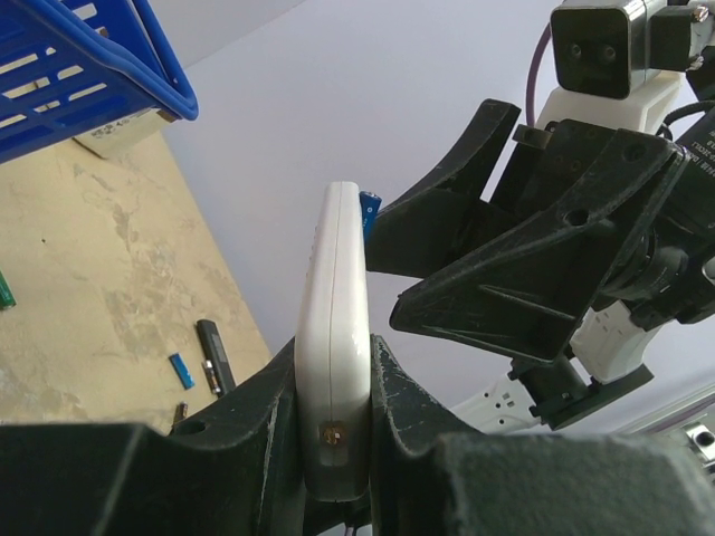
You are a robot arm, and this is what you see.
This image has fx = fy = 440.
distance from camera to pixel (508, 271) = 6.8 inches
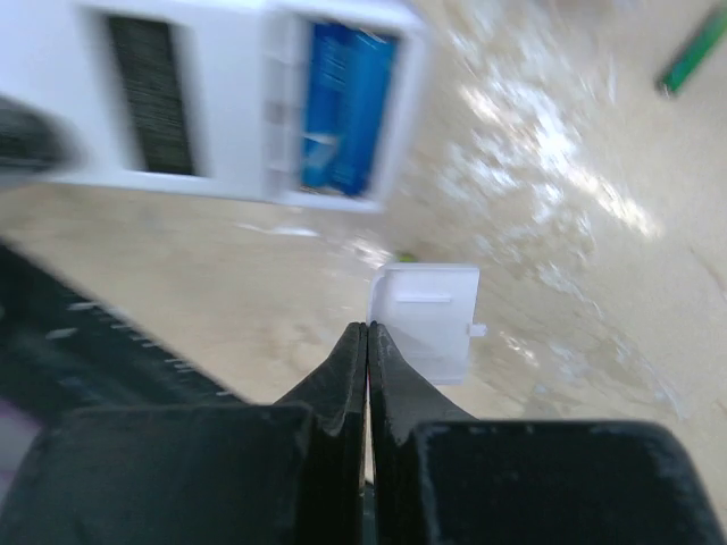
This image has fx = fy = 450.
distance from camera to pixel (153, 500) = 1.2 inches
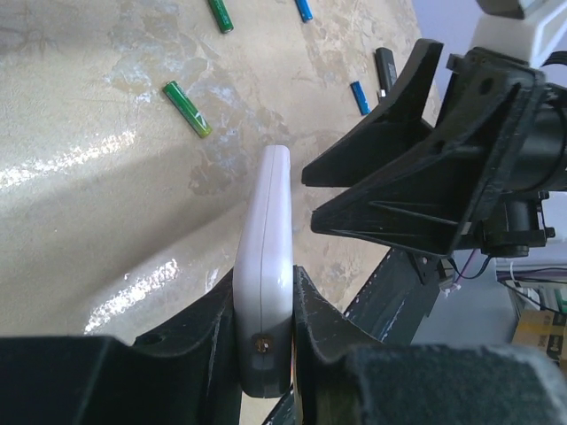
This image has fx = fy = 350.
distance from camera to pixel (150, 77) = 9.2 inches
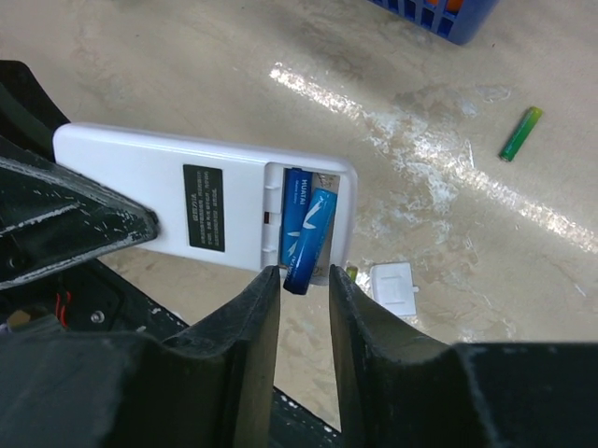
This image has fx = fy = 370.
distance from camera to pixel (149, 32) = 14.4 inches
